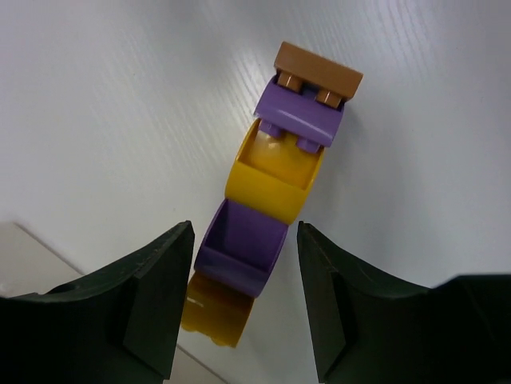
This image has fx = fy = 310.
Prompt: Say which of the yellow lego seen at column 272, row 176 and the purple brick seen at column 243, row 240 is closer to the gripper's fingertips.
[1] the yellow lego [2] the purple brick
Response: 2

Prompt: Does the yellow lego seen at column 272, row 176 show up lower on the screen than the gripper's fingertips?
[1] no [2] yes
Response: 1

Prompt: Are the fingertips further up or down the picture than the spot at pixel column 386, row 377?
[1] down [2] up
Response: 2

